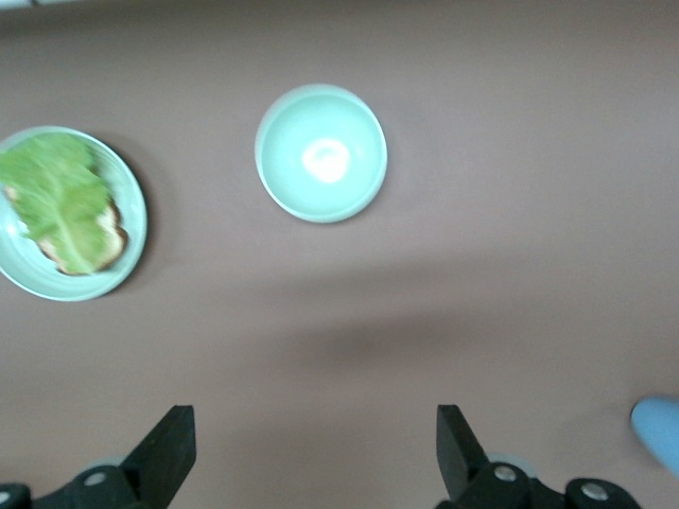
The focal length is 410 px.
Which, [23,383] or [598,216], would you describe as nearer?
[598,216]

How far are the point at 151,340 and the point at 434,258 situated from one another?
1.189 feet

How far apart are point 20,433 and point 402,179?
0.585 m

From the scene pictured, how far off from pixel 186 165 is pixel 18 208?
197mm

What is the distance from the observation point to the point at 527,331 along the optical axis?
489 mm

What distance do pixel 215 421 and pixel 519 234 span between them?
437 millimetres

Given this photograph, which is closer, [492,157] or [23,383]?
[492,157]

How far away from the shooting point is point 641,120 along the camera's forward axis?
1.497ft

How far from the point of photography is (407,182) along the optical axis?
1.557ft

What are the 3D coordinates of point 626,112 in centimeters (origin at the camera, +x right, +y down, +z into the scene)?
(31.7, -16.4, 45.6)

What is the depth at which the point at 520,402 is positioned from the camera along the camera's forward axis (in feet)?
1.641

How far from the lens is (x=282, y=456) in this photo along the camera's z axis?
1.708 ft

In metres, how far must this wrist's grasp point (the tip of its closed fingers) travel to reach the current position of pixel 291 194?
0.325

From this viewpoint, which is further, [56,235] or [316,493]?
[316,493]

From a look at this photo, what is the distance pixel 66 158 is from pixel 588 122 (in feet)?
1.925

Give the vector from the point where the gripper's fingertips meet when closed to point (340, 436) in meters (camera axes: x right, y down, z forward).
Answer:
(0.007, 0.160, 0.350)

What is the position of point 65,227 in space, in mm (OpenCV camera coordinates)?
(-308, -35, 452)

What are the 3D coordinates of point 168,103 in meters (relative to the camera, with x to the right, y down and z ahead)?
(-0.203, -0.181, 0.475)

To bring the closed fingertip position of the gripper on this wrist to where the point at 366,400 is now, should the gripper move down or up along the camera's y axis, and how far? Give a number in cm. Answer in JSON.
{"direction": "down", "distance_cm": 11.2}

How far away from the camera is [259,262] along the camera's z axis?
49.3 centimetres

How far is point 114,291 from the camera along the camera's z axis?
50.4 cm

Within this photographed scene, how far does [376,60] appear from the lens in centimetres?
46.0

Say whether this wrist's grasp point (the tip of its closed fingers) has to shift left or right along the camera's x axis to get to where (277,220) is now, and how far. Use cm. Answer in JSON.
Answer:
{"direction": "left", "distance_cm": 6.7}

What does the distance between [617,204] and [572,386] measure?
8.77 inches

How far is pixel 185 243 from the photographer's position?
494 millimetres
